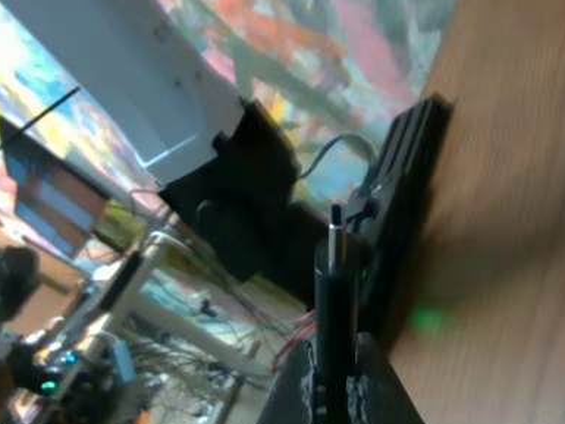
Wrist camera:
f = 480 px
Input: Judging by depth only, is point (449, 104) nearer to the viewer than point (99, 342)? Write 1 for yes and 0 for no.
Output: 1
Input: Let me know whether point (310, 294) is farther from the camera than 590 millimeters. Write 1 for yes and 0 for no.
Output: 0
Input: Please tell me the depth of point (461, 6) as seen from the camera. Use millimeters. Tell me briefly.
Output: The camera is 575 millimeters from point (461, 6).
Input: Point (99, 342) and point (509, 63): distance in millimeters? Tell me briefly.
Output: It comes to 1183 millimeters.
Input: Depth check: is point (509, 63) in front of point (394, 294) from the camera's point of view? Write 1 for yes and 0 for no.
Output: 0
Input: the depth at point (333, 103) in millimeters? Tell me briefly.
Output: 1033 millimeters from the camera.
